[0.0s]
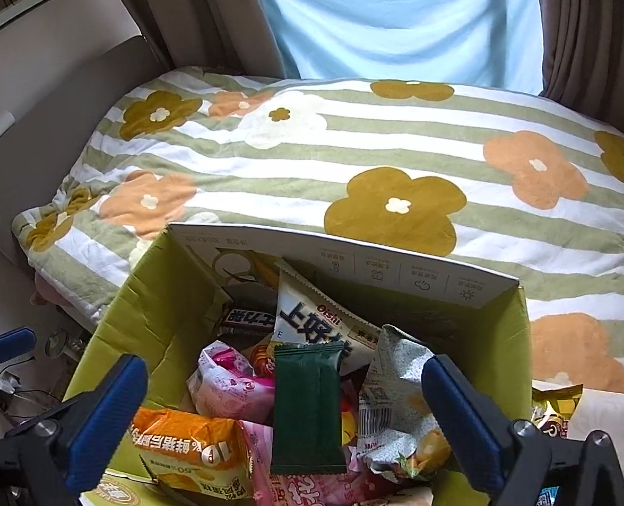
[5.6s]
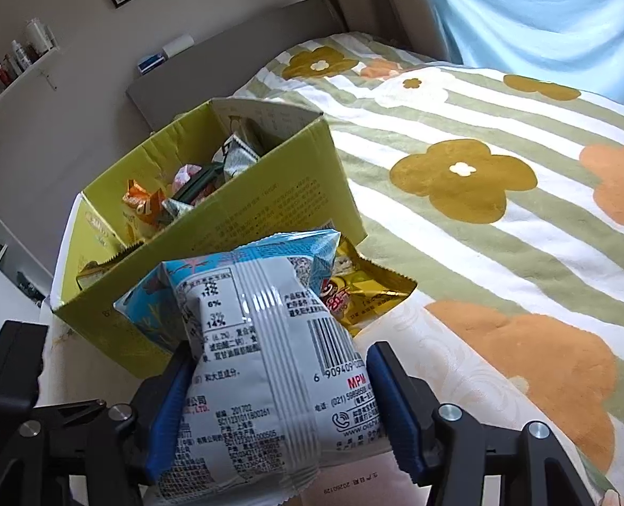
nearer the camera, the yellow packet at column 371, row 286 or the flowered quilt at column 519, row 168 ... the yellow packet
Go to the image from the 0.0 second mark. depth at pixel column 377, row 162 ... 75 cm
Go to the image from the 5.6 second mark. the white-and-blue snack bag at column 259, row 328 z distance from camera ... 9 cm
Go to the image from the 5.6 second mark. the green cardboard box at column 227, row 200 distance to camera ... 20 cm
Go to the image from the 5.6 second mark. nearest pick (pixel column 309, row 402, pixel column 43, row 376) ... pixel column 309, row 402
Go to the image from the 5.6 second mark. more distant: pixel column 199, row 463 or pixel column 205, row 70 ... pixel column 205, row 70
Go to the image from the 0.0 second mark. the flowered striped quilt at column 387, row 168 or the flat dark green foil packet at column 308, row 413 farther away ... the flowered striped quilt
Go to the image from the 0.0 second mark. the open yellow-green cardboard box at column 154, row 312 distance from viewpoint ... 28 cm
